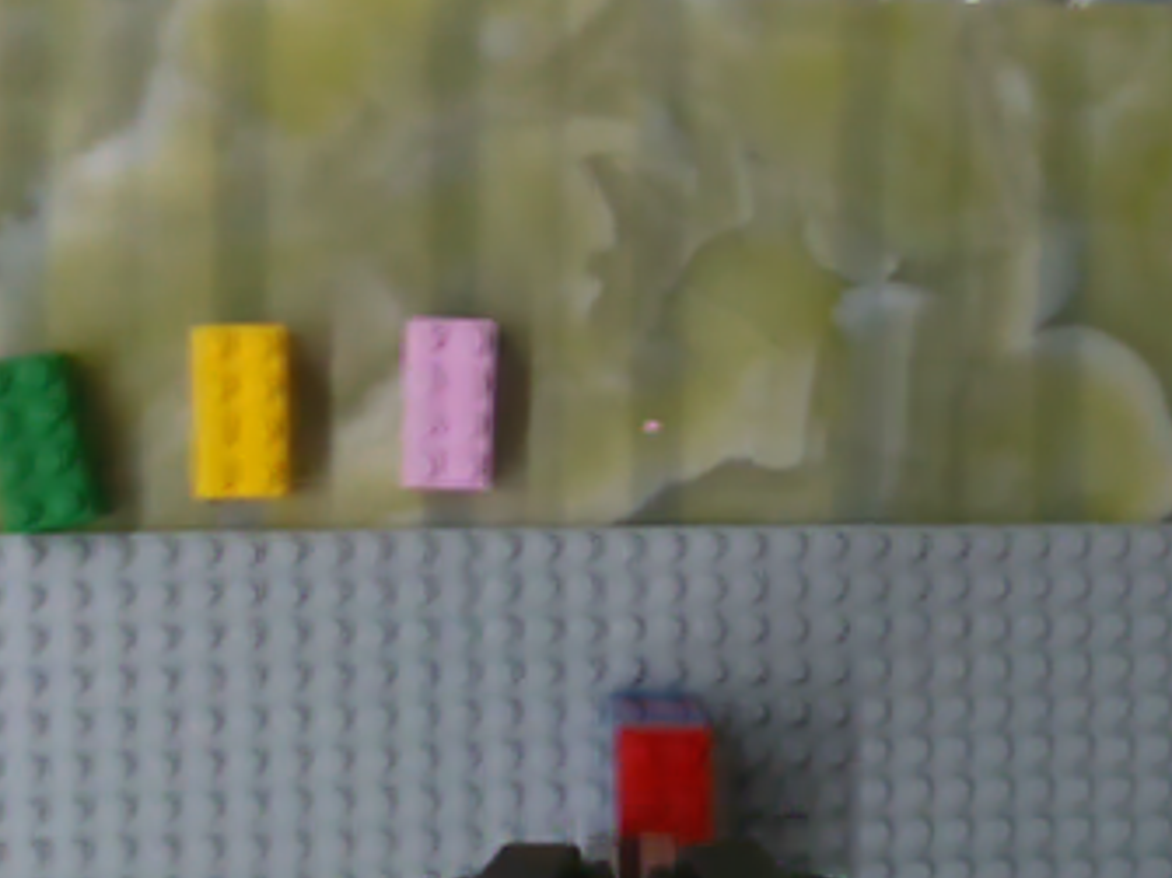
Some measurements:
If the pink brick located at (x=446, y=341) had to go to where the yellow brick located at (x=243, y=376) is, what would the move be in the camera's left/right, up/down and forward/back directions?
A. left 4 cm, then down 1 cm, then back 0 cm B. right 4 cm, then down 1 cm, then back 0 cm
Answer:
A
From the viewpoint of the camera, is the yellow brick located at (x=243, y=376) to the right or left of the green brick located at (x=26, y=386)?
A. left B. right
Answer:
B
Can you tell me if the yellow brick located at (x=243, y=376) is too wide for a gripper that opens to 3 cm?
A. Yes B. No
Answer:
B
